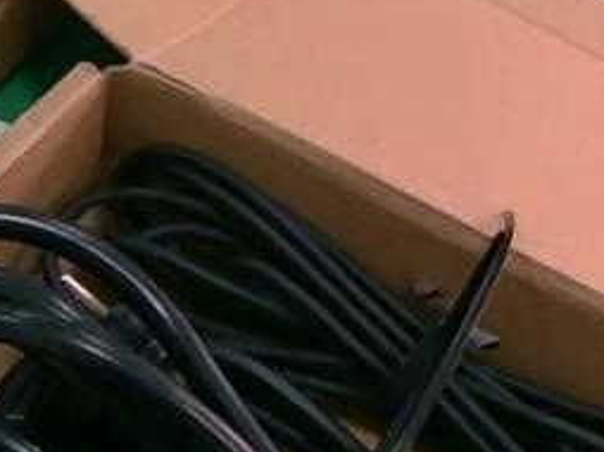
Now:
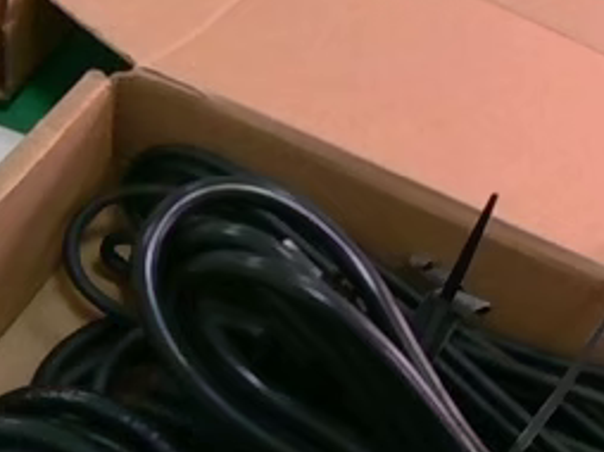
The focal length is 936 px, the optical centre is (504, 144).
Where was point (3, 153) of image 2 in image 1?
out of view
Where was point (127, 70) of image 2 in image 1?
[122, 64]
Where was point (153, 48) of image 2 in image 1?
[152, 42]
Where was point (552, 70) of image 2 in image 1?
[573, 87]
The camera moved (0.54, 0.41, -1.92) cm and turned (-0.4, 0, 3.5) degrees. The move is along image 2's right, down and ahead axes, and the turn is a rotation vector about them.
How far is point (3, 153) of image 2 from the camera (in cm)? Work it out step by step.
Match in image 1: out of view, so can't triangulate
Estimated depth ≈ 28.4 cm
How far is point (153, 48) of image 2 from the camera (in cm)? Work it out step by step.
Match in image 1: (152, 42)
Lens distortion: small
Corrected for the turn = (152, 42) rotated by (0.4, 0, -3.5) degrees = (146, 57)
Shift in y = 57 - 48 = 9 px, too small to triangulate
Estimated depth ≈ 27.1 cm
